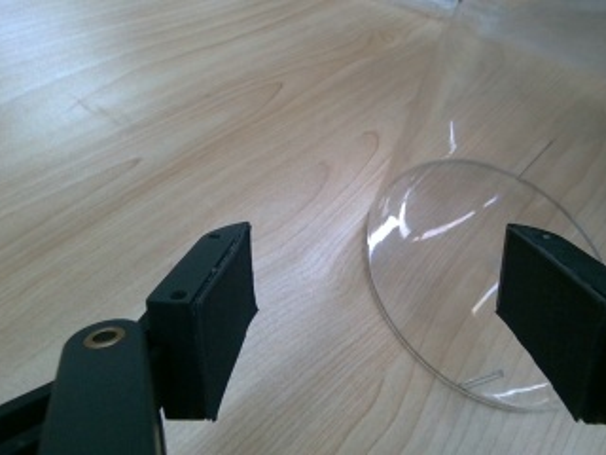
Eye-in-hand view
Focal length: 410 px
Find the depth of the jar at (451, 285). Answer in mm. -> Looks like 196 mm.
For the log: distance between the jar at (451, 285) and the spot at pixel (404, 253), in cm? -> approx 2.8 cm
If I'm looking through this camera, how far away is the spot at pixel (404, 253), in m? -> Roughly 0.202 m from the viewpoint.
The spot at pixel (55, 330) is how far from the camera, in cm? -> Estimated at 16.0 cm.
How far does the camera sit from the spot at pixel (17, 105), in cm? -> Its depth is about 21.4 cm.
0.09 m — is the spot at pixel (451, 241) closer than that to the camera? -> No
